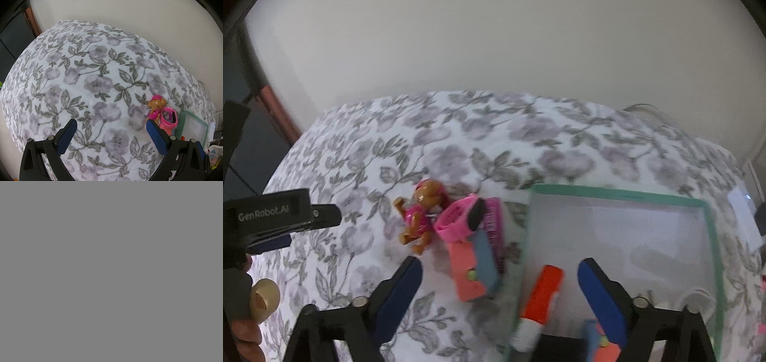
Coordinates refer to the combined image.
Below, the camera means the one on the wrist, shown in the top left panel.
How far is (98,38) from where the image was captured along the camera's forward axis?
0.273 meters

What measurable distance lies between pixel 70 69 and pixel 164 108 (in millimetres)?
288

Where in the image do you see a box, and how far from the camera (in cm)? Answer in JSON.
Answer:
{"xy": [181, 125], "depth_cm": 17.5}

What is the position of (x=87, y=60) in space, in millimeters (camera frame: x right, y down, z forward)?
(-74, -108, 239)

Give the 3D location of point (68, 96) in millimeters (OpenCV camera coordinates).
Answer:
(-110, 3, 202)

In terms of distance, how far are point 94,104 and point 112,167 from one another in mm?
165

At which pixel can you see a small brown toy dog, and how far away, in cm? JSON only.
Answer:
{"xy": [157, 105], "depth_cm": 17.5}

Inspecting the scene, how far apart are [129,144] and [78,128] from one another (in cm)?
12.5

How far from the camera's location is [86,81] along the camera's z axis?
0.713 feet

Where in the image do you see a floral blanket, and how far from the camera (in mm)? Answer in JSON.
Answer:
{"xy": [97, 83], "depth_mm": 217}

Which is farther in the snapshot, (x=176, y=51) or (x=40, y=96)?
(x=176, y=51)

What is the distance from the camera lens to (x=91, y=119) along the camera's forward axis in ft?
0.624

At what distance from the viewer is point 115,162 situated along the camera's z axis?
0.528 ft

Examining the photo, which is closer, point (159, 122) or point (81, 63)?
point (159, 122)

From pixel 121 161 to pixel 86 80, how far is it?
8.92 inches

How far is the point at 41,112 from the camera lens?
7.15 inches

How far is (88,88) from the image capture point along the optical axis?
8.35 inches

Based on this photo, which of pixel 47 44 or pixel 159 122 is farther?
pixel 47 44

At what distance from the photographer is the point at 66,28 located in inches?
11.96

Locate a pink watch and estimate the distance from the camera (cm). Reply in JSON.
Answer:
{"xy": [169, 117], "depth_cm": 20.0}

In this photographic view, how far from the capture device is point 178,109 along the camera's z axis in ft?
0.683
